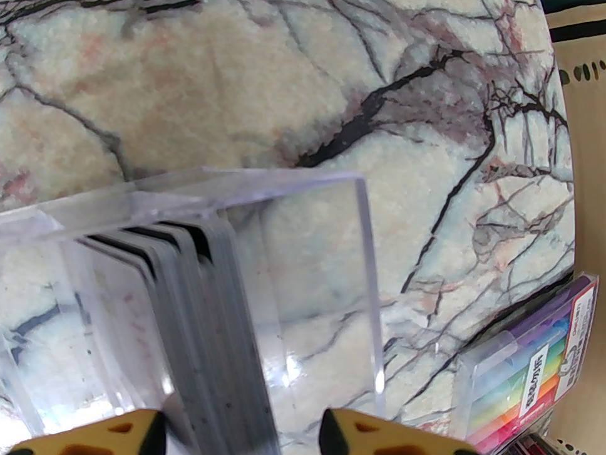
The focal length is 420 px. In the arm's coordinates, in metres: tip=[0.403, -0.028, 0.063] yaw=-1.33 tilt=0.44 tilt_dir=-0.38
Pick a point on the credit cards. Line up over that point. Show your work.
Credit cards: at (223, 333)
Spot straight below the gripper: (257, 395)
Error right in the image ~ -0.008 m
Error up in the image ~ 0.019 m
Image right, in the arm's axes = (cos(yaw), sin(yaw)) = (cos(-1.33), sin(-1.33)) = (0.238, -0.971)
Image up, in the arm's axes = (-sin(yaw), cos(yaw)) = (0.971, 0.238)
Move = error right * image right + error up * image up = -0.008 * (0.238, -0.971) + 0.019 * (0.971, 0.238) = (0.017, 0.012) m
Target = tip + move = (0.403, -0.028) + (0.017, 0.012) = (0.420, -0.016) m
Distance to move = sqrt(0.017**2 + 0.012**2) = 0.021 m
Lined up before the move (within 0.02 m)? 0.021 >= 0.02, so no
